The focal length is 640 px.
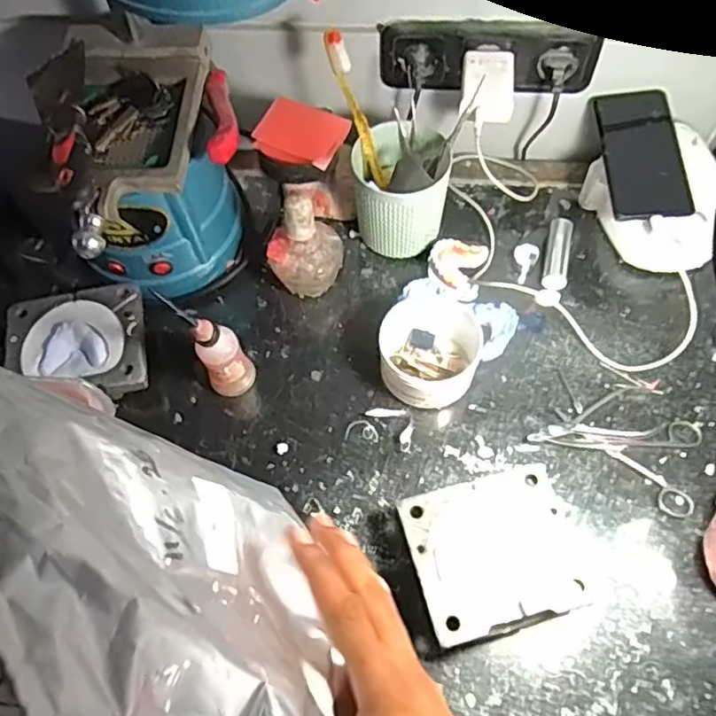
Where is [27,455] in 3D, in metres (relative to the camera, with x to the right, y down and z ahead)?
(-0.130, 0.038, 0.250)

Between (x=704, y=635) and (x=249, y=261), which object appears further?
(x=249, y=261)

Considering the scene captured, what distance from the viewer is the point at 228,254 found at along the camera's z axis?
2.224 ft

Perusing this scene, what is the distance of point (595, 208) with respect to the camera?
0.70 m

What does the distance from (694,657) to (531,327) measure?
315 millimetres

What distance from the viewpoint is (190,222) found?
2.008 ft

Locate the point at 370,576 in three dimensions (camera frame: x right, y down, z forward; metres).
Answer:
(0.007, 0.122, 0.356)

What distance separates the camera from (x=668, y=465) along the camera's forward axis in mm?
578

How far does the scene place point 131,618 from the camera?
21.4cm

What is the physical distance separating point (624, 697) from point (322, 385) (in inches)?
14.31

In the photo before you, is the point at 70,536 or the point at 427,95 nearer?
the point at 70,536

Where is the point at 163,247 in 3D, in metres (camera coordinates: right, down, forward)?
(-0.189, -0.107, 0.617)

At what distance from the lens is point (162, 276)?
644mm

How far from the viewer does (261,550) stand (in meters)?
0.36

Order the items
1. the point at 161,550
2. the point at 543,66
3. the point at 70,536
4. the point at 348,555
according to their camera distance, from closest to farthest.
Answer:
the point at 70,536 → the point at 161,550 → the point at 348,555 → the point at 543,66

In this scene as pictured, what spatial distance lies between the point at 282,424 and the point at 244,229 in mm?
225

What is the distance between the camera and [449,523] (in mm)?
513

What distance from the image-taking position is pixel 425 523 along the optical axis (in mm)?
514

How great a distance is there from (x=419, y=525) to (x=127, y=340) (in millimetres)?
328

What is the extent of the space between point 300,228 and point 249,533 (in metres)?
0.33

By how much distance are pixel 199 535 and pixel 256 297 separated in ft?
1.29

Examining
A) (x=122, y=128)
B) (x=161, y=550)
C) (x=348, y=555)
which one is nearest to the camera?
(x=161, y=550)

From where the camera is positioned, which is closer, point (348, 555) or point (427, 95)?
point (348, 555)
